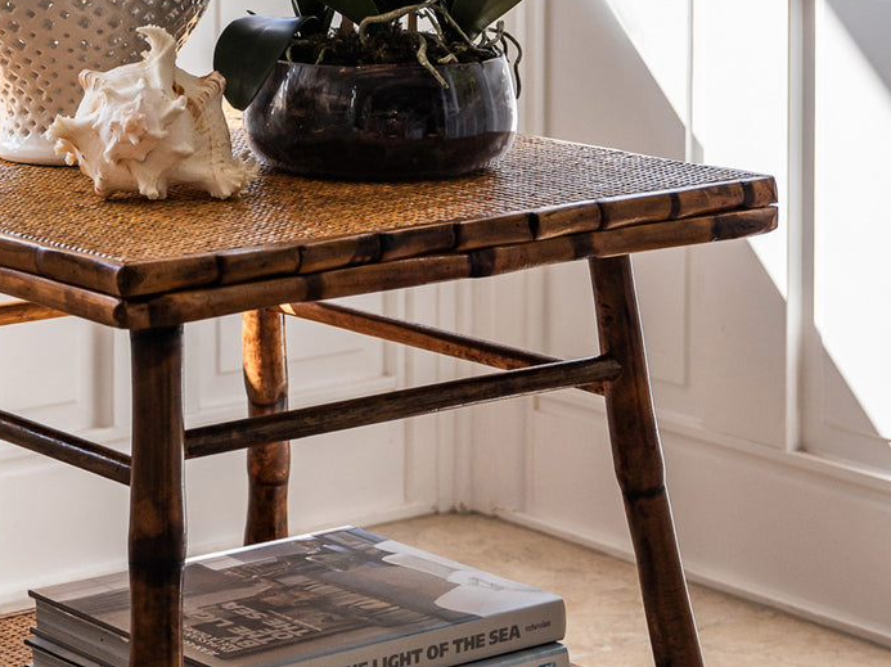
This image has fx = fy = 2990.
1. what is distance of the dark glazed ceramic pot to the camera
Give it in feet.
6.7 feet
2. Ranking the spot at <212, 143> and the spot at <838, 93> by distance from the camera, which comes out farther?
the spot at <838, 93>
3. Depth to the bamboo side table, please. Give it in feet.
6.1 feet
